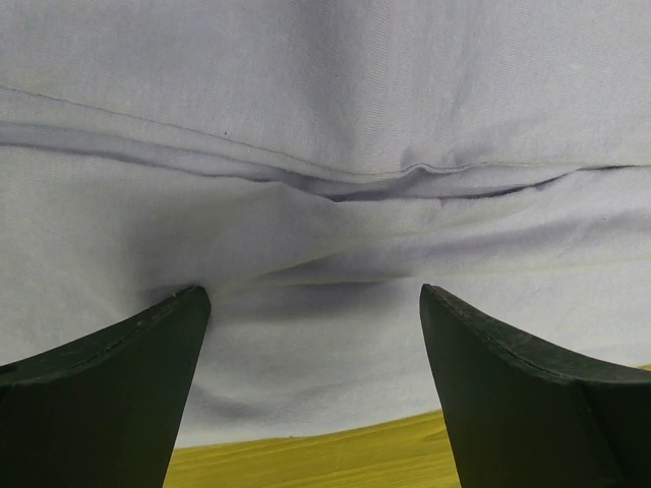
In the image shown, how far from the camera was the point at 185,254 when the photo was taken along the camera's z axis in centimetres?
14.5

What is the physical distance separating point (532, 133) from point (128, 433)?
164mm

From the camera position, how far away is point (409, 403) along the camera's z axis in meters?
0.198

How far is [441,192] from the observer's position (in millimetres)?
155

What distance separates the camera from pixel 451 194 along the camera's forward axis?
156mm

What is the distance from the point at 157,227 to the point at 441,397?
0.111 m

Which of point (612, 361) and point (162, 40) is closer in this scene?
point (162, 40)

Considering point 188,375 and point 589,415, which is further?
point 188,375

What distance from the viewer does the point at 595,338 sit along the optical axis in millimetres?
205

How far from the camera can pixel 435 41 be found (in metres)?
0.133

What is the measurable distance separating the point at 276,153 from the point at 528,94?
0.095 m

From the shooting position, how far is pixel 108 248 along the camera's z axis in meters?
0.139

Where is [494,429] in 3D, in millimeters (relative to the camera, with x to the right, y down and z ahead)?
(36, 39, 86)

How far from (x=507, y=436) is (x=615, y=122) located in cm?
13.8

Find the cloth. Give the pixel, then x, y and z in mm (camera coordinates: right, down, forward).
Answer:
(326, 122), at (-1, -44, 136)

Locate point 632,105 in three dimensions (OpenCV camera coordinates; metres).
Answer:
(0.118, -0.056, 0.152)

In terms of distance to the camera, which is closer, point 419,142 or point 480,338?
point 480,338

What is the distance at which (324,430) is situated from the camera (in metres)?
0.194
